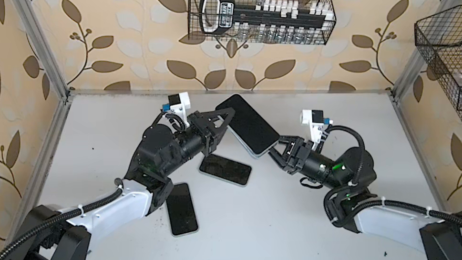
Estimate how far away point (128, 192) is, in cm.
60.6
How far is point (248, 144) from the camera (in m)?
0.724
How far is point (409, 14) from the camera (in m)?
1.021
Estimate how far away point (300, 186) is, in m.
0.758
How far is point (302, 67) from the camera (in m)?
1.189
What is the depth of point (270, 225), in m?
0.924
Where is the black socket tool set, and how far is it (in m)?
(267, 20), 0.850 m
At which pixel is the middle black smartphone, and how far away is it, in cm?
(209, 161), 104.6 cm
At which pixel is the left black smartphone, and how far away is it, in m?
(180, 205), 0.951 m
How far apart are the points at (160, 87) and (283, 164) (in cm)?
66.0
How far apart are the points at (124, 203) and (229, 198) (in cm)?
44.8
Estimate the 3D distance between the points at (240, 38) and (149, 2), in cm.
29.9
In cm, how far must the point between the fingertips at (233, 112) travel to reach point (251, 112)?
3.7
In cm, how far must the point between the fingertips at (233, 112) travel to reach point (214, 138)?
8.7
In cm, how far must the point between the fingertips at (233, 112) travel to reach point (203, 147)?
10.8
